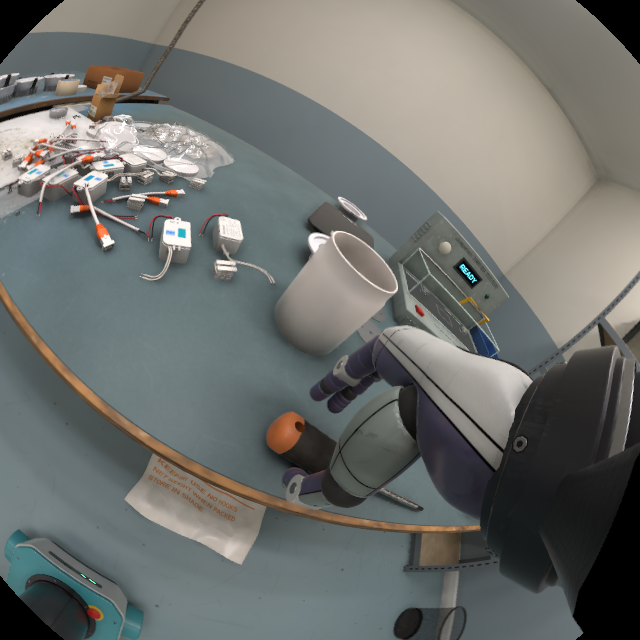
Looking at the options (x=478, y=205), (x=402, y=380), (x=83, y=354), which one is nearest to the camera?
(x=402, y=380)

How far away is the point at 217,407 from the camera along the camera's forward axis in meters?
0.170

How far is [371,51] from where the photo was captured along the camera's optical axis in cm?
107.9

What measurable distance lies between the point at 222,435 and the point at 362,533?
1.150 m

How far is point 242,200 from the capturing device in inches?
15.31

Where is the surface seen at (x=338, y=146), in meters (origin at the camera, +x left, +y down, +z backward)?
(-0.152, -1.424, -1.677)

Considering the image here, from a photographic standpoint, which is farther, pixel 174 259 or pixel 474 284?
pixel 474 284

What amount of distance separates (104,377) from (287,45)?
8.328 ft

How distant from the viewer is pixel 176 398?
153 millimetres

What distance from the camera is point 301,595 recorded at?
0.508 metres

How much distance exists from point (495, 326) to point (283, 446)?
2288 mm

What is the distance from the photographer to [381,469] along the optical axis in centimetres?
7.3

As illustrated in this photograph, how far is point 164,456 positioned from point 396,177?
7.176 feet

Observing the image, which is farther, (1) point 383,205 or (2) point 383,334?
(1) point 383,205

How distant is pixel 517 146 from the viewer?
1.247m

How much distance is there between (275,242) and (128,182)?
0.794ft

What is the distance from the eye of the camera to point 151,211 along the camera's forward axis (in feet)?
0.791

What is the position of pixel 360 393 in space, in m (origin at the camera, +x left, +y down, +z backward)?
(-0.030, 0.055, -0.178)

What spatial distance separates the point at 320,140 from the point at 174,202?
6.326 feet

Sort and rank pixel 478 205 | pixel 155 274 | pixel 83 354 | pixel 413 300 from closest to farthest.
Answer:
1. pixel 83 354
2. pixel 155 274
3. pixel 413 300
4. pixel 478 205

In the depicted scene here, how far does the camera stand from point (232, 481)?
5.55 inches

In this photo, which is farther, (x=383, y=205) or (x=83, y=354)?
(x=383, y=205)

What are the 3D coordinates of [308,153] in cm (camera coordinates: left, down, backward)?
(9.7, -140.4, -175.5)
